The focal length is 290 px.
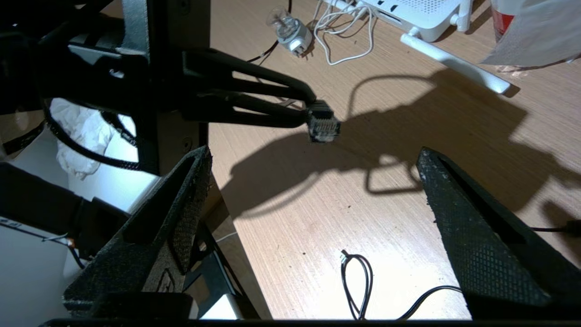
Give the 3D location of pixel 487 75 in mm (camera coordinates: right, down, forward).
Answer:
(234, -107, 341)

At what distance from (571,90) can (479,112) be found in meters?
0.08

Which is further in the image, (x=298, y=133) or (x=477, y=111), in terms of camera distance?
(x=298, y=133)

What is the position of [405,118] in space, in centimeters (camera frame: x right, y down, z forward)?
(15.8, -6.5, 39.9)

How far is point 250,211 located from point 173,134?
0.36 metres

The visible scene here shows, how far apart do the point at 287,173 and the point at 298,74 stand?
197 mm

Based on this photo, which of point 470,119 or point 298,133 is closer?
point 470,119

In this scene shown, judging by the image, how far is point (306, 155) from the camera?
486 millimetres

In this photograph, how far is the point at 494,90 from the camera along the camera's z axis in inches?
13.24

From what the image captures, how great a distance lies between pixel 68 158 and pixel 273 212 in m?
1.22

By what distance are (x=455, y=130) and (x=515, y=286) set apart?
33.3 centimetres

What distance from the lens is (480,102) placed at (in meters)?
0.35

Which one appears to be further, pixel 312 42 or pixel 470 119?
pixel 312 42

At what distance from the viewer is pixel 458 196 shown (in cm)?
8.8

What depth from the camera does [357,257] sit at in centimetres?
37.7

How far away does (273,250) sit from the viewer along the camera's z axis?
1.534 feet

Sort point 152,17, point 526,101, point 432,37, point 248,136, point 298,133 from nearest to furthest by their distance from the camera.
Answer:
point 152,17 → point 526,101 → point 432,37 → point 298,133 → point 248,136

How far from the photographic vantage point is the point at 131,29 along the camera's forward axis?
0.468ft

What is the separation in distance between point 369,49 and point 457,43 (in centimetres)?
13.1

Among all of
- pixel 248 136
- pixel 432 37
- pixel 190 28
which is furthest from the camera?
pixel 248 136

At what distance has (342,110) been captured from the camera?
469 millimetres

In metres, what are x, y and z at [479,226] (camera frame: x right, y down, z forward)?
(0.052, 0.017, 0.079)

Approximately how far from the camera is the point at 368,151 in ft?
1.37
